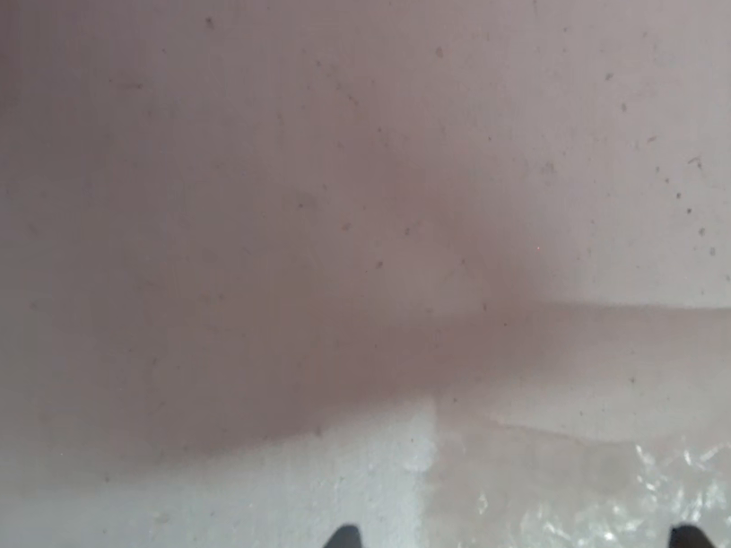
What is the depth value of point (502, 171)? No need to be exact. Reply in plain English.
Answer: Maybe 108 millimeters.
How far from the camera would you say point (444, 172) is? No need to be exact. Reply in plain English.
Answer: That's 109 millimeters.
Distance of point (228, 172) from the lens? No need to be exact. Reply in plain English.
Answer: 110 millimeters.
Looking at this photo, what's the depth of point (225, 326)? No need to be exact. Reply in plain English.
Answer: It's about 116 millimeters away.
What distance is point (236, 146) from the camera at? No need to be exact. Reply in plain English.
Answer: Point (236, 146) sits about 110 millimeters away.
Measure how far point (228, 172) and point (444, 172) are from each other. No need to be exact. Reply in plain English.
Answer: They're about 37 millimeters apart.
